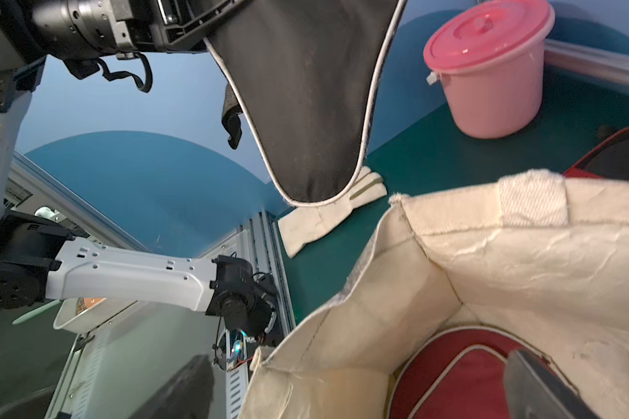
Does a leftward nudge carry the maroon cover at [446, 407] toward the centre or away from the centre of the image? toward the centre
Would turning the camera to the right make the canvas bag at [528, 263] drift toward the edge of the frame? no
